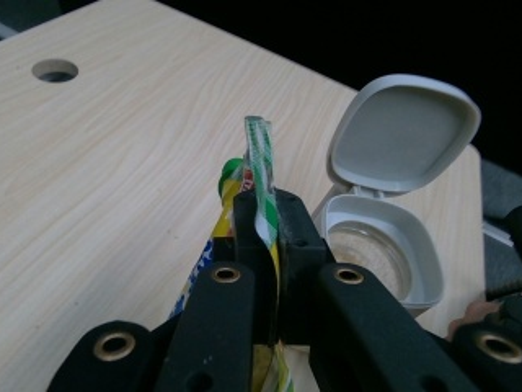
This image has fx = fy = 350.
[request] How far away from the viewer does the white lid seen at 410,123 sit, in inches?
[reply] 8.1
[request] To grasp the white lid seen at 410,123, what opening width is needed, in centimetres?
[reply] 7.6
